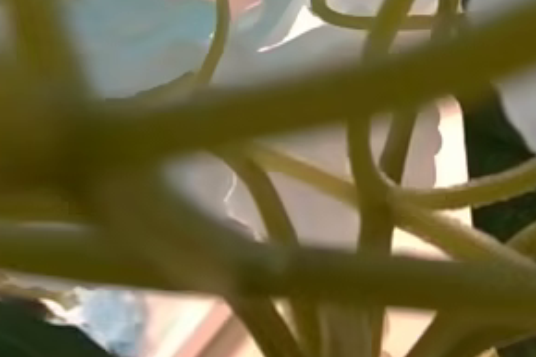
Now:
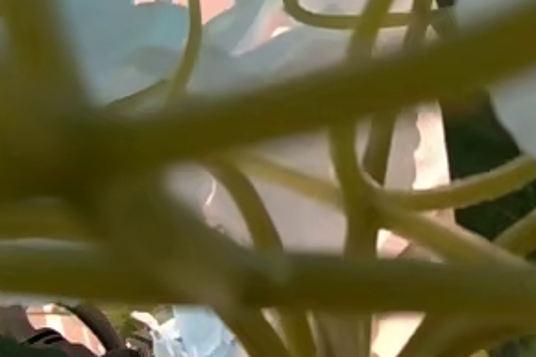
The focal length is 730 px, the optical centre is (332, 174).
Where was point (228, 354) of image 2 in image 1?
[134, 338]
